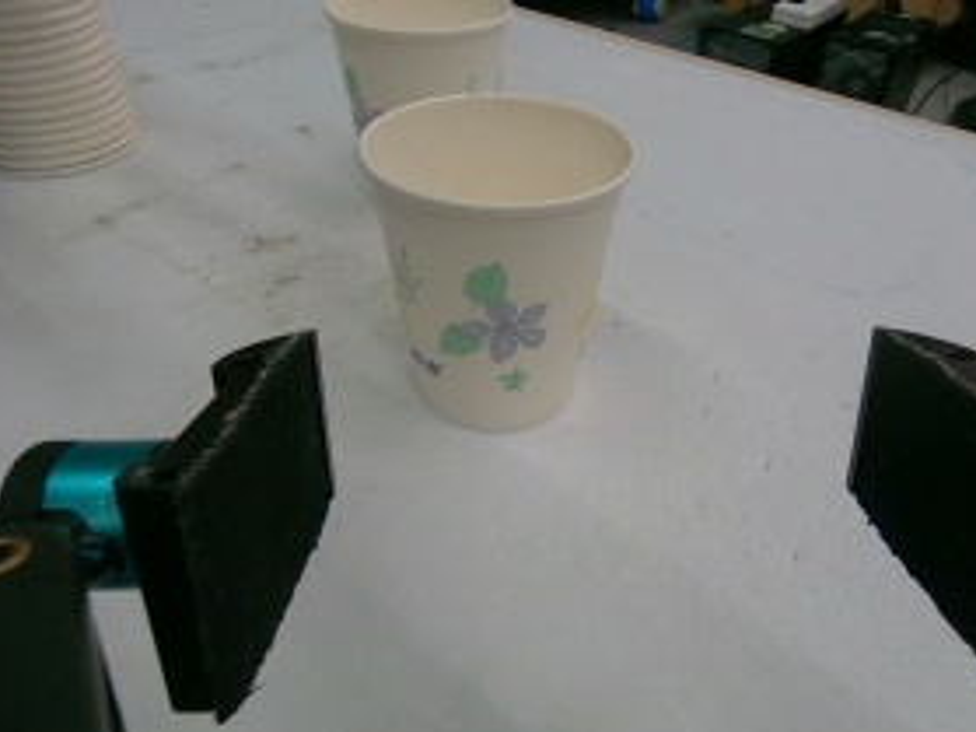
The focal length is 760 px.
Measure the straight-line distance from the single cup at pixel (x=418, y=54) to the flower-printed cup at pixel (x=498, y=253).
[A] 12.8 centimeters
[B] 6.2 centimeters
[A] 12.8 centimeters

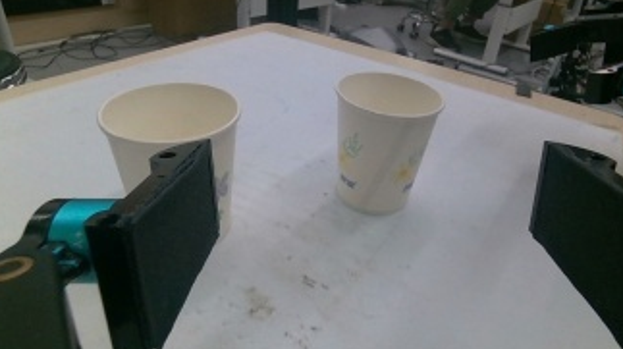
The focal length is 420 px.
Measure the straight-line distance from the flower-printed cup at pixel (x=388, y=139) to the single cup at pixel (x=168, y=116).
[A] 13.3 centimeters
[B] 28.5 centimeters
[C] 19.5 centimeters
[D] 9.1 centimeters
[A] 13.3 centimeters

